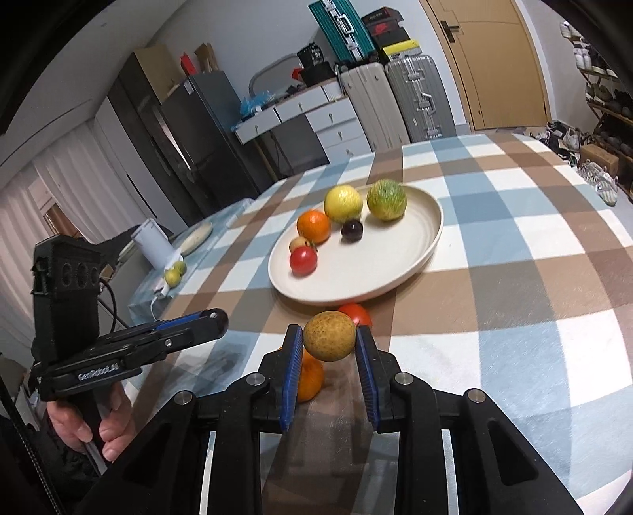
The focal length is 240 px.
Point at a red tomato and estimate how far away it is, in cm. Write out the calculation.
Pixel: (304, 256)
Edges: (303, 246), (303, 275)
Apparent span = 275 − 246 = 29 px
Real span ≈ 3.1 cm
Depth = focal length × real span / apparent span = 240 × 3.1 / 29 = 25.7 cm
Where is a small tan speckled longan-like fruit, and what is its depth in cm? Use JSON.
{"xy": [330, 331], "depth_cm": 11.4}
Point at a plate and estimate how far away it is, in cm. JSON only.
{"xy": [361, 270], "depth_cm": 23.8}
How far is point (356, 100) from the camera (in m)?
1.377
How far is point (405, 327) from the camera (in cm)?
17.4
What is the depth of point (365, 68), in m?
1.180
